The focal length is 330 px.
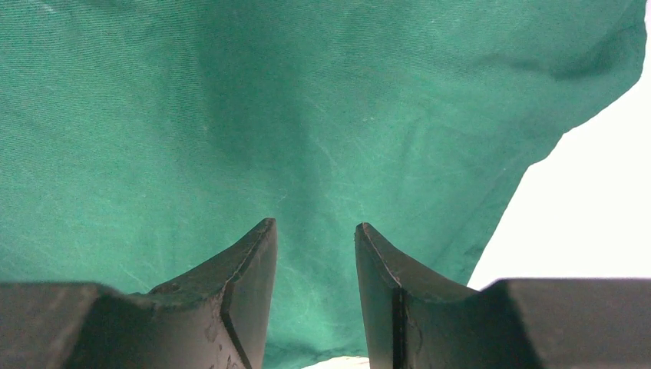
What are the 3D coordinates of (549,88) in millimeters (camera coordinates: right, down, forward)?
(158, -70, 228)

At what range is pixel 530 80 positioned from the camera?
8.62 inches

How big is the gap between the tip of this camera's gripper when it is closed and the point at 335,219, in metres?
0.09

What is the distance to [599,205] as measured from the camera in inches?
14.27

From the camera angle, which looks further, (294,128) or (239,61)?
(294,128)

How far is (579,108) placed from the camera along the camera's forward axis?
24.6 centimetres

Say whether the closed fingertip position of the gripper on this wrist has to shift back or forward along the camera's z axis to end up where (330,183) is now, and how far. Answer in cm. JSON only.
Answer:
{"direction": "forward", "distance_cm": 6.9}

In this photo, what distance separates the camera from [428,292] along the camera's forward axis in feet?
0.23

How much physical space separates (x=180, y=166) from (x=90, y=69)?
5.8 cm

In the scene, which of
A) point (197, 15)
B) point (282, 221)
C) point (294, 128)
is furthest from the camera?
point (282, 221)

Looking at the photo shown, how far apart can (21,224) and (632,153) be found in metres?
0.48

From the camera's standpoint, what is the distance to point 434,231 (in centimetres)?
29.3

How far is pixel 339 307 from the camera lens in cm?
31.5

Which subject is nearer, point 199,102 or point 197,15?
point 197,15

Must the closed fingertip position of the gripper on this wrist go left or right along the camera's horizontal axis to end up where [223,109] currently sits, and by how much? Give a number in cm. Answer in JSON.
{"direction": "left", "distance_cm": 4.5}

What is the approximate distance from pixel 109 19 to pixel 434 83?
6.50 inches

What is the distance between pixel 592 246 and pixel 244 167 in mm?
470

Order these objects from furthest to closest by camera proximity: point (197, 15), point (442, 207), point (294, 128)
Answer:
point (442, 207)
point (294, 128)
point (197, 15)

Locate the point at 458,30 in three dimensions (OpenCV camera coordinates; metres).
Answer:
(0.075, -0.087, 0.180)

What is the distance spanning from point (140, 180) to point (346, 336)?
0.27m

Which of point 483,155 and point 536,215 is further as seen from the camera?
point 536,215

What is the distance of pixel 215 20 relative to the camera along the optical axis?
0.14 metres

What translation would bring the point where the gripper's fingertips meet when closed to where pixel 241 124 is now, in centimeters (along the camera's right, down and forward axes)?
(-3.9, -5.1, 2.3)

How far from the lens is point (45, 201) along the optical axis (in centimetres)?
16.2

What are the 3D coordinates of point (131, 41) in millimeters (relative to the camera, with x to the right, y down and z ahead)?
(-77, -60, 134)

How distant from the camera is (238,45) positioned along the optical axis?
0.15 m

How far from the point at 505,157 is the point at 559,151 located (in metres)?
0.06
